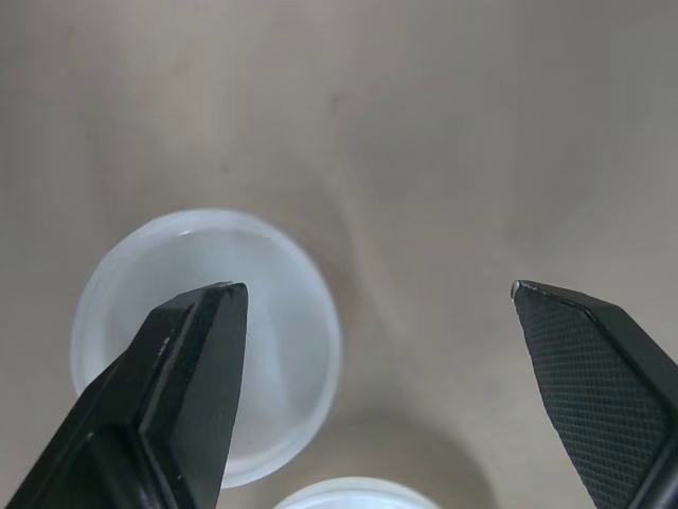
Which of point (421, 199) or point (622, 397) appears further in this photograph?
point (421, 199)

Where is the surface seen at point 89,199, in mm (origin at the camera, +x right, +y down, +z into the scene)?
(-65, -15, 108)

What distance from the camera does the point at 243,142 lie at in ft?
0.357

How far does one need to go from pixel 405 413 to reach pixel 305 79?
88 mm

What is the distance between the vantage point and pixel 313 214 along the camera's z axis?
10.6cm

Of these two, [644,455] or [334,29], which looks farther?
[334,29]

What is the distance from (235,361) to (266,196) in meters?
0.043

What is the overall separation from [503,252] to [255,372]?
6.9 cm

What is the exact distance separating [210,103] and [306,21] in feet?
0.109

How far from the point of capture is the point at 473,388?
4.00 inches

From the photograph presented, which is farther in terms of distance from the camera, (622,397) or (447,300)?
(447,300)

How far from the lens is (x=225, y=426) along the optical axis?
79 millimetres

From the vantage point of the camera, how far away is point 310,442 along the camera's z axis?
0.100 meters

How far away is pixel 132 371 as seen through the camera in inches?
2.37

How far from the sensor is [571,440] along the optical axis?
0.078 metres

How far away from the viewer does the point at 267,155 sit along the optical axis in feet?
0.355

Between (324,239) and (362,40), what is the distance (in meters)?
0.053

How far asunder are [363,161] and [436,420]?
6.7 centimetres

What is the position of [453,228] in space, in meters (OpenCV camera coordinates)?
(0.028, -0.007, 0.105)

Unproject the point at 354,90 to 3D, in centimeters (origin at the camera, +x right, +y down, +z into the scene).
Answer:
(0.4, -4.3, 10.8)

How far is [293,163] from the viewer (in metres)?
0.108
